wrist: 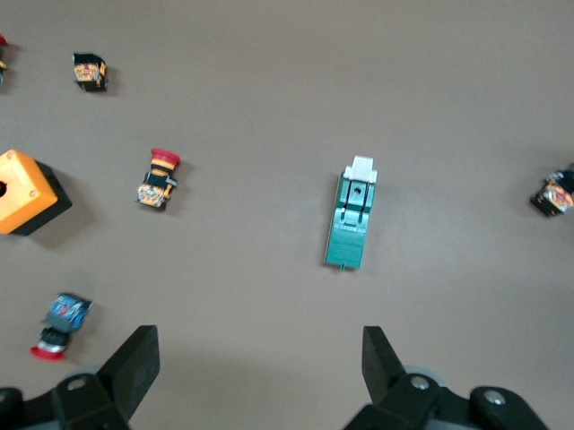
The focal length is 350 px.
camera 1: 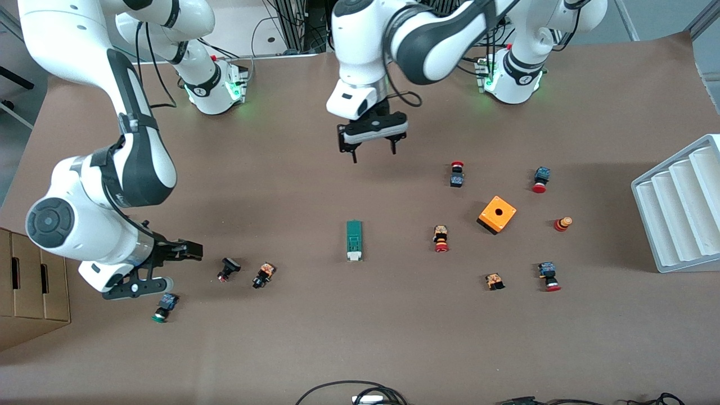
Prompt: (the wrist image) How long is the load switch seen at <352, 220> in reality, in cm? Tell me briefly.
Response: Maybe 13.6 cm.

